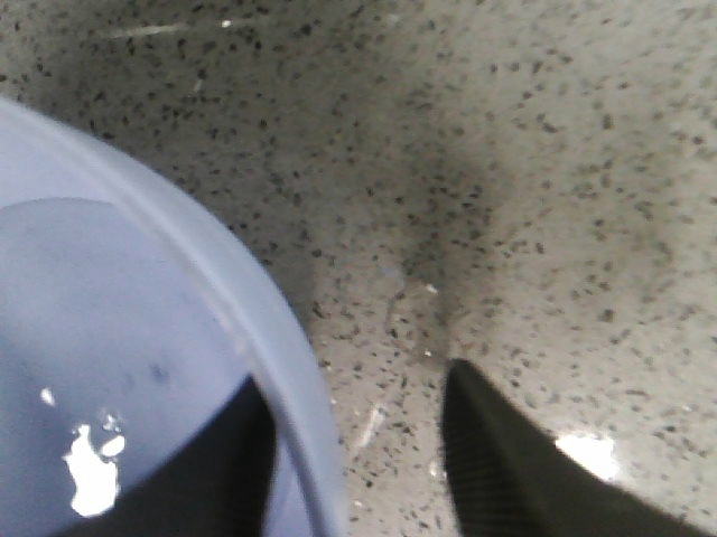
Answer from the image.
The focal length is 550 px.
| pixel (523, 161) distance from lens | 5.2 inches |
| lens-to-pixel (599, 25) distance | 5.0 inches |
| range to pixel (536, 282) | 5.3 inches |
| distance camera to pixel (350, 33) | 5.3 inches |
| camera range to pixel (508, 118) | 5.2 inches |
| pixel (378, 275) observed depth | 5.5 inches |
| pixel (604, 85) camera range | 5.0 inches |
